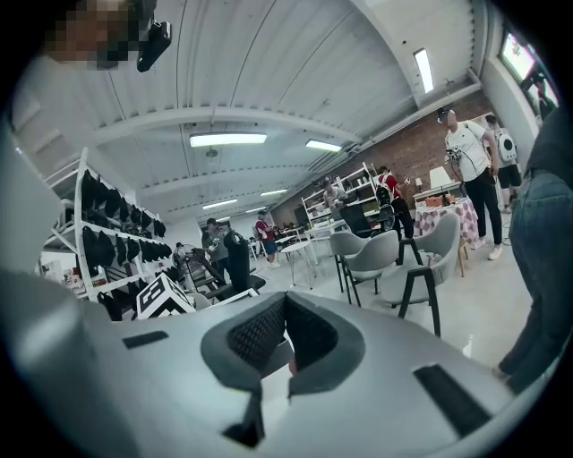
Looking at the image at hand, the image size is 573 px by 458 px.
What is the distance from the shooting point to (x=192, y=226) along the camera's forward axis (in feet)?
13.360

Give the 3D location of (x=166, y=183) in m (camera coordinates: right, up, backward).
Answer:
(-2.671, 0.943, -2.372)

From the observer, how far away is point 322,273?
2225 millimetres

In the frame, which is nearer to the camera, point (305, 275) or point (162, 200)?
point (305, 275)

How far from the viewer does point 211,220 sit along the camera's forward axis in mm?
2345

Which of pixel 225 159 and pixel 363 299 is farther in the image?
pixel 225 159

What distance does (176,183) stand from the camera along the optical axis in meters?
2.500

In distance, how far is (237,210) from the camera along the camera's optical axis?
454.9cm

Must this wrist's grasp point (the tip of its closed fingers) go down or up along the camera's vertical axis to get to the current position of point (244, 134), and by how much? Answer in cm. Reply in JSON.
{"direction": "up", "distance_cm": 139.4}

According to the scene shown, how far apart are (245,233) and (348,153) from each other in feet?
14.132

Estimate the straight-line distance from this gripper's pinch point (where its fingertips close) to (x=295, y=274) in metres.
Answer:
2.685

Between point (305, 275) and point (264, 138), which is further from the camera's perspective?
point (305, 275)

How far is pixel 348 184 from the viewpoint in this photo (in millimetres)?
3725

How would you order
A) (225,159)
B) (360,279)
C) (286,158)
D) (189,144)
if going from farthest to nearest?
1. (286,158)
2. (225,159)
3. (189,144)
4. (360,279)

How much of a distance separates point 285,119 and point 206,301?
8.517ft

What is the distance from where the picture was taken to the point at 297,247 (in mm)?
2038

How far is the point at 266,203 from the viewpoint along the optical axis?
4.893 metres

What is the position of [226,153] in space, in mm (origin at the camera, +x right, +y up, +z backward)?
(-1212, 1492, -2451)

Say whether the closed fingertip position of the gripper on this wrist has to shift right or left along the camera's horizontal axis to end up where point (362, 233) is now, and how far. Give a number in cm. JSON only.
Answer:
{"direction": "right", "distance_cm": 106.2}

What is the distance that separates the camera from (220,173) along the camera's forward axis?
3.055 metres

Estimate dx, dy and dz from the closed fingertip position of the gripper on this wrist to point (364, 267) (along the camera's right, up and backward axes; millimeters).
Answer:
(573, -251, -755)

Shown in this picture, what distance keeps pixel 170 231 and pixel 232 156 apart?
3.380 meters

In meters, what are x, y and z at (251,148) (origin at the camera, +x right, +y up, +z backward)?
(-0.734, 1.646, -2.574)

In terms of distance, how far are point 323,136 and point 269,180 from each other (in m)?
2.233

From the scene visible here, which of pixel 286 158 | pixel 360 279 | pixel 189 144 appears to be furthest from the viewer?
pixel 286 158

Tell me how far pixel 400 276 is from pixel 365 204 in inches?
128.41

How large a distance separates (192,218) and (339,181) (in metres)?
4.998
